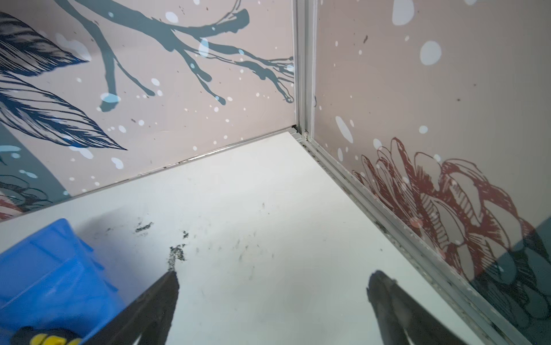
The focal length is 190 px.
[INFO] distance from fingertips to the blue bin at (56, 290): 34 cm.
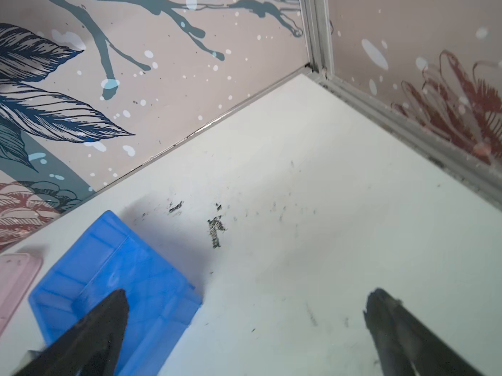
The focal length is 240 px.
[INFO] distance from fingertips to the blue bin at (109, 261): 36 cm.
